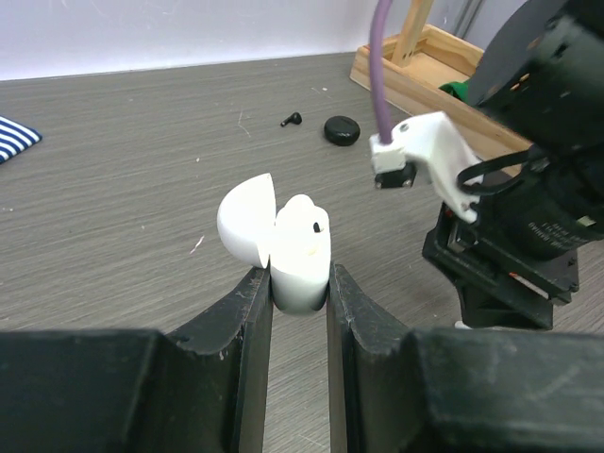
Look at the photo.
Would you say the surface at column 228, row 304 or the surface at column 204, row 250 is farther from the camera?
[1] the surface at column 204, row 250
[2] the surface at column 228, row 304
[1]
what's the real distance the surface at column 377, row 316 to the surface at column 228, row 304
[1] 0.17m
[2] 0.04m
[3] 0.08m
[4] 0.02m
[2]
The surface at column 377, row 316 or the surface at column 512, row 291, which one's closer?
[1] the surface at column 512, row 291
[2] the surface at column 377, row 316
[2]
